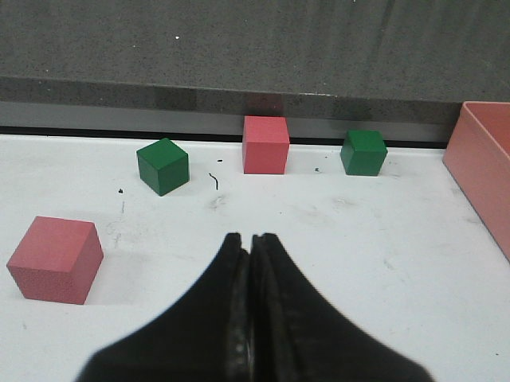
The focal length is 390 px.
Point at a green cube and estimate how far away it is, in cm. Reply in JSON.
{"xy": [163, 166], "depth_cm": 49.0}
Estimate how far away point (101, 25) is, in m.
0.652
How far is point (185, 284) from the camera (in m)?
0.427
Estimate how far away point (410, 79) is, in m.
0.618
